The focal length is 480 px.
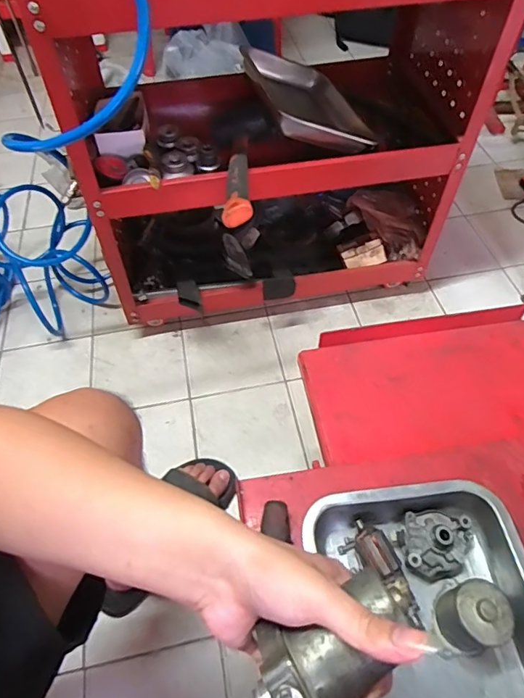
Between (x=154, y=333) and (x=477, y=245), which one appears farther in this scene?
(x=477, y=245)

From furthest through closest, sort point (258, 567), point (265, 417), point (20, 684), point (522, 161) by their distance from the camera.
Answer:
point (522, 161)
point (265, 417)
point (20, 684)
point (258, 567)

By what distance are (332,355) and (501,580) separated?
305 millimetres

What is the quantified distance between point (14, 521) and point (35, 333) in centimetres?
82.8

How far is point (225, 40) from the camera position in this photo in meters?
1.352

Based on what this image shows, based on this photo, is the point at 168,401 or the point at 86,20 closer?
the point at 86,20

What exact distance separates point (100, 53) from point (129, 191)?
149.6cm

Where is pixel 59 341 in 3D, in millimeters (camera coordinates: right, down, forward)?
(-441, -23, 1059)

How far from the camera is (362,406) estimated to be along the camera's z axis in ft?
2.102

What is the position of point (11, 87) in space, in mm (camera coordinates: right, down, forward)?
(-937, -983, 1687)

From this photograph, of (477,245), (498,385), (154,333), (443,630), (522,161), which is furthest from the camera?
(522,161)

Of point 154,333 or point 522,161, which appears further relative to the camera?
point 522,161

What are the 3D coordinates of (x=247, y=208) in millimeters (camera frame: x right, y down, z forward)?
(-21, -198, 654)

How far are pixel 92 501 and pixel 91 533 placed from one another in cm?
1.9

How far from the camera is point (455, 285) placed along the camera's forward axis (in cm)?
113.6

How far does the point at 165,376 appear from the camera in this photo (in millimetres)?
1016

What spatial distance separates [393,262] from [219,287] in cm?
37.8

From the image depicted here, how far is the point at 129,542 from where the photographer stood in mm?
333

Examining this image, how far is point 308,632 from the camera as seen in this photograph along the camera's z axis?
0.309m

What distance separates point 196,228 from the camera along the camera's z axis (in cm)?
106.4

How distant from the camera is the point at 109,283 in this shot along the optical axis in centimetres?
112.4

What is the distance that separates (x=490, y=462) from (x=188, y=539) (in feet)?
1.327

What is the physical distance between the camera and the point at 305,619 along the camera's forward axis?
0.303 metres
